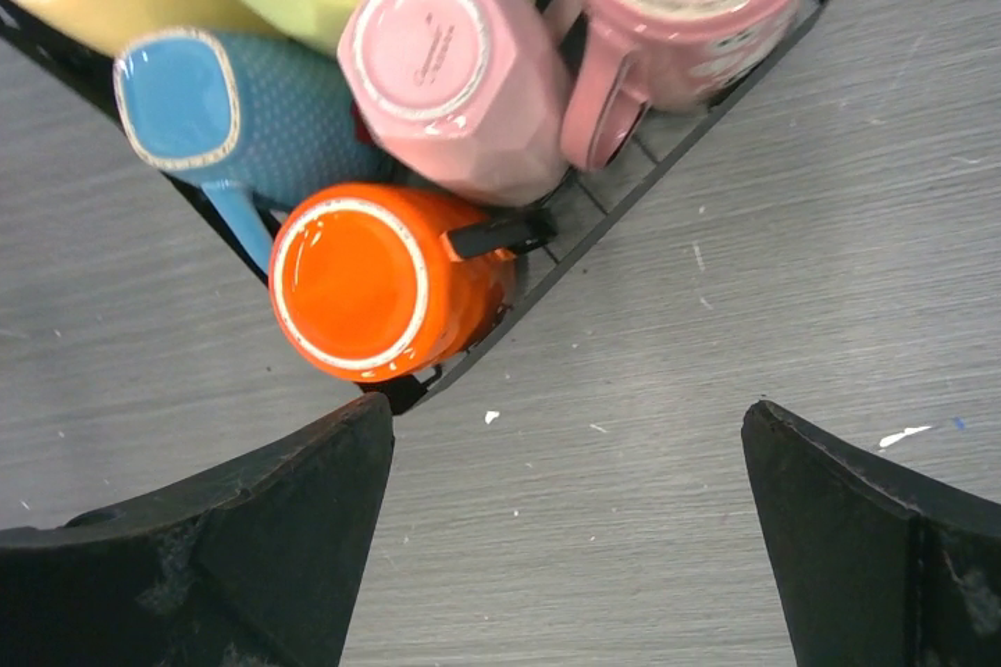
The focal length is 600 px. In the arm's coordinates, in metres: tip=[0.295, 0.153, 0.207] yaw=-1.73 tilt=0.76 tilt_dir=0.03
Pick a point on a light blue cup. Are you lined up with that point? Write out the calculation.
Light blue cup: pixel (235, 100)
Where the gripper would land if lowered straight down: (633, 328)
Error right in the image ≈ -0.136 m
Error up in the image ≈ 0.098 m
Image right, in the arm's axes = (cos(yaw), sin(yaw)) = (cos(-1.73), sin(-1.73)) = (-0.159, -0.987)
Image up, in the arm's axes = (-sin(yaw), cos(yaw)) = (0.987, -0.159)
Move = error right * image right + error up * image up = -0.136 * (-0.159, -0.987) + 0.098 * (0.987, -0.159) = (0.118, 0.119) m
Goal = tip + move = (0.295, 0.153) + (0.118, 0.119) = (0.413, 0.272) m
Distance to move = sqrt(0.118^2 + 0.119^2) = 0.168 m
Lined up (within 0.02 m)? 0.168 >= 0.02, so no
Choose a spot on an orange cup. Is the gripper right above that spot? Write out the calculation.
Orange cup: pixel (391, 257)
Where the gripper would land if lowered straight down: (633, 328)
Error right in the image ≈ -0.087 m
Error up in the image ≈ 0.040 m
Image right, in the arm's axes = (cos(yaw), sin(yaw)) = (cos(-1.73), sin(-1.73)) = (-0.159, -0.987)
Image up, in the arm's axes = (-sin(yaw), cos(yaw)) = (0.987, -0.159)
Move = error right * image right + error up * image up = -0.087 * (-0.159, -0.987) + 0.040 * (0.987, -0.159) = (0.053, 0.080) m
Goal = tip + move = (0.295, 0.153) + (0.053, 0.080) = (0.348, 0.233) m
Distance to move = sqrt(0.053^2 + 0.080^2) = 0.096 m
Lined up (within 0.02 m)? 0.096 >= 0.02, so no
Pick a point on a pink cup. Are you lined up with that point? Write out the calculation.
Pink cup: pixel (452, 66)
Where the gripper would land if lowered straight down: (633, 328)
Error right in the image ≈ -0.049 m
Error up in the image ≈ 0.103 m
Image right, in the arm's axes = (cos(yaw), sin(yaw)) = (cos(-1.73), sin(-1.73)) = (-0.159, -0.987)
Image up, in the arm's axes = (-sin(yaw), cos(yaw)) = (0.987, -0.159)
Move = error right * image right + error up * image up = -0.049 * (-0.159, -0.987) + 0.103 * (0.987, -0.159) = (0.109, 0.032) m
Goal = tip + move = (0.295, 0.153) + (0.109, 0.032) = (0.404, 0.185) m
Distance to move = sqrt(0.109^2 + 0.032^2) = 0.114 m
Lined up (within 0.02 m)? 0.114 >= 0.02, so no
